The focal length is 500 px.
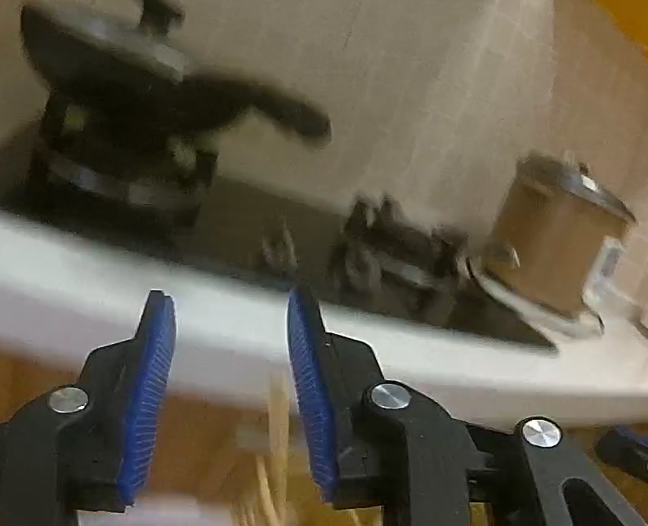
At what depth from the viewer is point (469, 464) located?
7.5cm

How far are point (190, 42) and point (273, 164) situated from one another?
272 mm

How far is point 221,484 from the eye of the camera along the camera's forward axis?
1.369 ft

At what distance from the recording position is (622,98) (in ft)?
3.811

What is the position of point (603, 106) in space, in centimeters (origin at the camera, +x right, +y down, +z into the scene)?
(76.3, -37.2, 114.7)

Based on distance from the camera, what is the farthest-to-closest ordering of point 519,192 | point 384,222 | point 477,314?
point 519,192, point 384,222, point 477,314

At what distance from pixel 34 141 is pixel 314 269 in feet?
1.199

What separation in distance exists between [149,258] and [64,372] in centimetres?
12.3

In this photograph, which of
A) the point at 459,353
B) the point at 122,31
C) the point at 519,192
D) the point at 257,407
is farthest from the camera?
the point at 519,192

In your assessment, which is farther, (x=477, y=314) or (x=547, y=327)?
(x=547, y=327)

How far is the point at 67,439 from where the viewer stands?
0.070 m

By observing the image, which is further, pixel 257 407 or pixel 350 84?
pixel 350 84

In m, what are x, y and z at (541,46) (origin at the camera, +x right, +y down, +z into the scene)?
(0.524, -0.469, 1.010)

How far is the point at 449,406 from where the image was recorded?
17.63 inches

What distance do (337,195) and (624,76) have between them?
90.2 centimetres

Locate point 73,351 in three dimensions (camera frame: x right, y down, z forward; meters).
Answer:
(-0.165, 0.065, 0.307)

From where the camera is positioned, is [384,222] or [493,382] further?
[384,222]

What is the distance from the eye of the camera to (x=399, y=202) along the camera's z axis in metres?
1.043

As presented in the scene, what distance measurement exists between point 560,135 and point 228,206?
0.901m

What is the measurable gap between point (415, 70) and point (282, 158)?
32.1 cm

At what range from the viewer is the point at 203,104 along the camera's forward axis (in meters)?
0.454

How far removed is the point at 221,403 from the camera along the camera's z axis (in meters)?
0.365

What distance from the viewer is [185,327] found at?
334 mm
